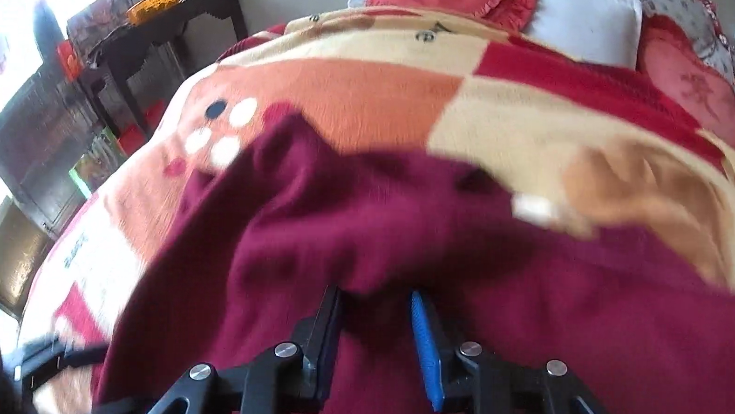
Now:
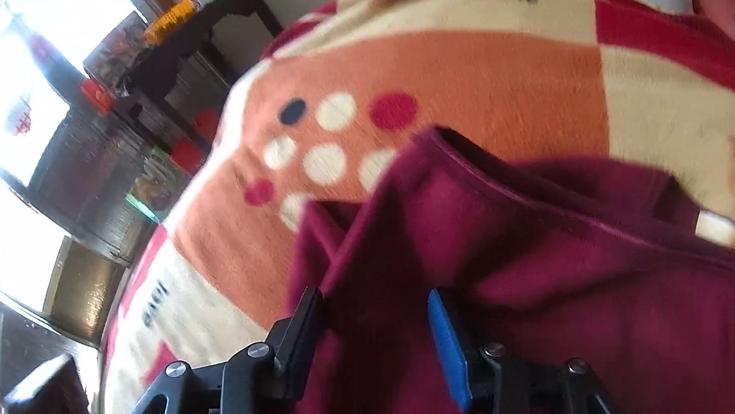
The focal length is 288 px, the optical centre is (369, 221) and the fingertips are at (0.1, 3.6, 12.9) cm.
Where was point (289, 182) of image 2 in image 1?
[198, 162]
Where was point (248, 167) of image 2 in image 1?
[173, 148]
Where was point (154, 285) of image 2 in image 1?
[79, 235]
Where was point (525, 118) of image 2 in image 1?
[363, 122]
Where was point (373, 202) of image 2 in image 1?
[228, 170]
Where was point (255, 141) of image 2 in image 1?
[184, 129]
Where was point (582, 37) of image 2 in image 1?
[455, 69]
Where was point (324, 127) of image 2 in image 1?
[232, 124]
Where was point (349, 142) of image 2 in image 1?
[244, 136]
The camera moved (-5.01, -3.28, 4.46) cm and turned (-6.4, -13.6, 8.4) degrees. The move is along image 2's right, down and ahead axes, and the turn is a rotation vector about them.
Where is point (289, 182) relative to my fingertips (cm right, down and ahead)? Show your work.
In image 1: (198, 162)
Lens distortion: too large to triangulate
Depth by eye ≈ 21.0 cm
Right of the camera ≈ -6.0 cm
Down from the camera ≈ -2.9 cm
Offset = (right, down, depth) − fingertips = (-6.0, -2.9, 21.0) − (0.1, 3.6, 12.9) = (-6.1, -6.5, 8.1) cm
Is that point where the fingertips would close? no
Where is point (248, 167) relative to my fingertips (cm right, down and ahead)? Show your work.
In image 1: (173, 148)
Lens distortion: too large to triangulate
Depth by eye ≈ 24.5 cm
Right of the camera ≈ -11.2 cm
Down from the camera ≈ -5.0 cm
Offset = (right, down, depth) − fingertips = (-11.2, -5.0, 24.5) − (0.1, 3.6, 12.9) = (-11.3, -8.6, 11.6) cm
Is that point where the fingertips would close? no
